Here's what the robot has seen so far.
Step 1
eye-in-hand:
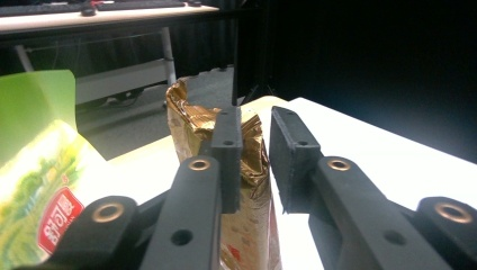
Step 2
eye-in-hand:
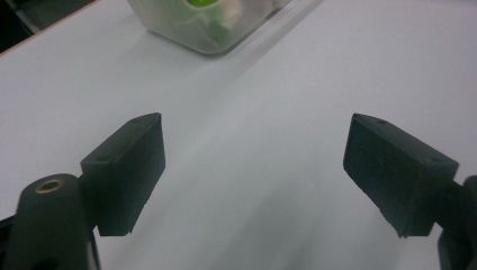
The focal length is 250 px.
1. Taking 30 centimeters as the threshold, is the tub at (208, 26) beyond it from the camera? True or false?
false
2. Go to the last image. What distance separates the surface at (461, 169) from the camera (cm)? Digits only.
13.4
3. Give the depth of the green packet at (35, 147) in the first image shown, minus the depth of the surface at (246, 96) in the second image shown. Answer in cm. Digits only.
-7.8
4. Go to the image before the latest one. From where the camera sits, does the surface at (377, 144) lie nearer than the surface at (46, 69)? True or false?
true
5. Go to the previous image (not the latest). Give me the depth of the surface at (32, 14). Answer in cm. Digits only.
97.7
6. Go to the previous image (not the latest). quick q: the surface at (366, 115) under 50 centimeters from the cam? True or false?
false
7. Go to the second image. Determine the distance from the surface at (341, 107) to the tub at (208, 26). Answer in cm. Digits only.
12.2
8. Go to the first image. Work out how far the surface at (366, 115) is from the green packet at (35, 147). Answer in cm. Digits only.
115.5
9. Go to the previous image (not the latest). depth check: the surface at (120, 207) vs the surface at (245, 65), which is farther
surface at (245, 65)
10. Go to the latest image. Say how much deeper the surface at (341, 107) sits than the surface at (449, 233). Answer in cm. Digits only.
11.0
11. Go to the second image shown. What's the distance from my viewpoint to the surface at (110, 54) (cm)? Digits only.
26.7
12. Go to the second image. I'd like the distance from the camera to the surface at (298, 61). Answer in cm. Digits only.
20.9
